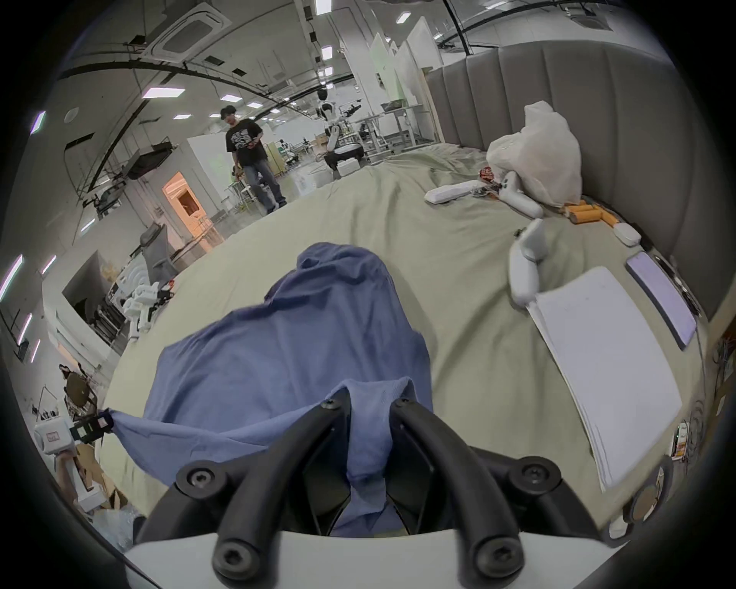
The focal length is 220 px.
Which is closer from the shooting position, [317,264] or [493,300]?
[493,300]

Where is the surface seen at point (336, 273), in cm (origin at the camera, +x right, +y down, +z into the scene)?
(-4.8, -3.2, 32.3)

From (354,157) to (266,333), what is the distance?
363.9 centimetres

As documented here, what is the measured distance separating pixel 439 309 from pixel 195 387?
16.43 inches

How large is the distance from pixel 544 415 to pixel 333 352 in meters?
0.232

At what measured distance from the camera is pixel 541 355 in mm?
163

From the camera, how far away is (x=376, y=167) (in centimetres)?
78.2

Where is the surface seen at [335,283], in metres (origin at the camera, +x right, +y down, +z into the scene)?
(-0.048, -0.017, 0.316)

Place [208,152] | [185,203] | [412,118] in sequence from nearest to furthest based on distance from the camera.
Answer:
[412,118], [208,152], [185,203]

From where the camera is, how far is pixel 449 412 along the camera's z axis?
0.545 ft

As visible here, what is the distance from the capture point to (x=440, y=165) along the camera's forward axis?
559 mm

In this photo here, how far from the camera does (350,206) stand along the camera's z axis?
559 millimetres

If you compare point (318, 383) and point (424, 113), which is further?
point (424, 113)

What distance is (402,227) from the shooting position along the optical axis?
0.392 metres

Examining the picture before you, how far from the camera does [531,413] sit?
0.134 metres

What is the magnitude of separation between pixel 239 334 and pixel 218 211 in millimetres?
7145

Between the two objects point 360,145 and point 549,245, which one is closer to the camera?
point 549,245

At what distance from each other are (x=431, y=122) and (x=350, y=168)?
4.741 feet

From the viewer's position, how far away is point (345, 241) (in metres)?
0.430

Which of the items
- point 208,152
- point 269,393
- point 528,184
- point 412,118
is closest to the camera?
point 269,393

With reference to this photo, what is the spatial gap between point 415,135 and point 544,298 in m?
4.209

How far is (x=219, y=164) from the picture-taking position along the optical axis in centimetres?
480.4

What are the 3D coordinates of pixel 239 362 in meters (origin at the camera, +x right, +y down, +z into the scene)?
(-0.202, 0.106, 0.293)
